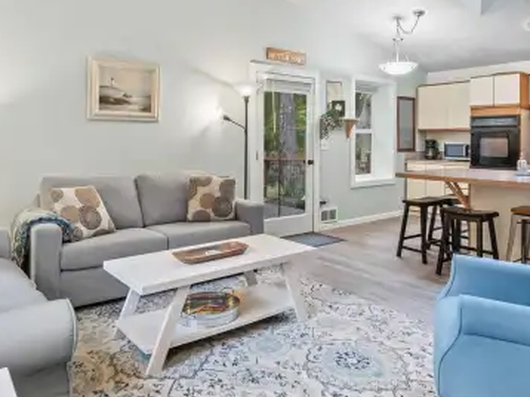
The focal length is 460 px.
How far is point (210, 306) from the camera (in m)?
2.61
